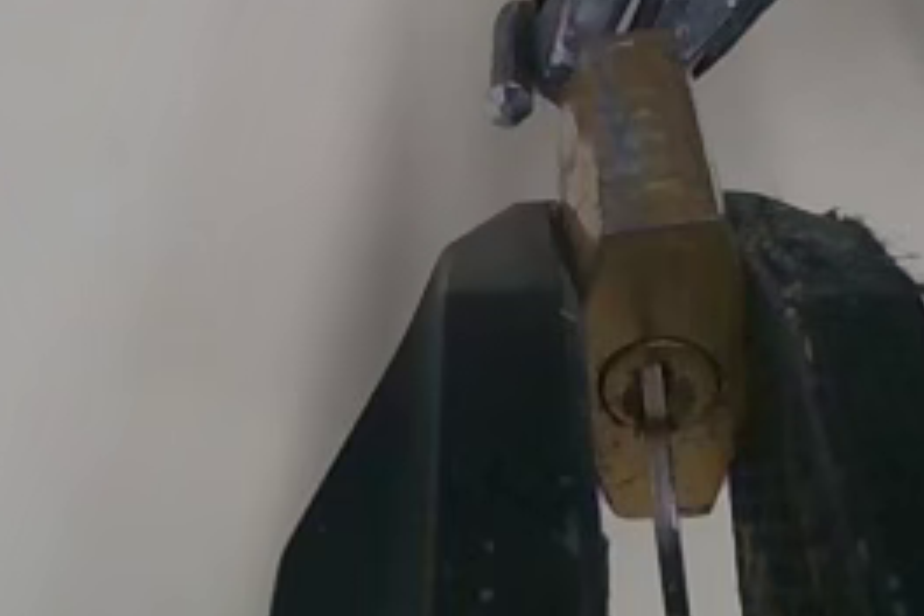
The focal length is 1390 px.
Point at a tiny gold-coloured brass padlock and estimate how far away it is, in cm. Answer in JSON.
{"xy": [649, 271], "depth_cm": 8.6}
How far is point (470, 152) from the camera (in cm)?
27.5
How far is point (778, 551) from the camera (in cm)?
7.7
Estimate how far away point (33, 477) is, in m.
0.213
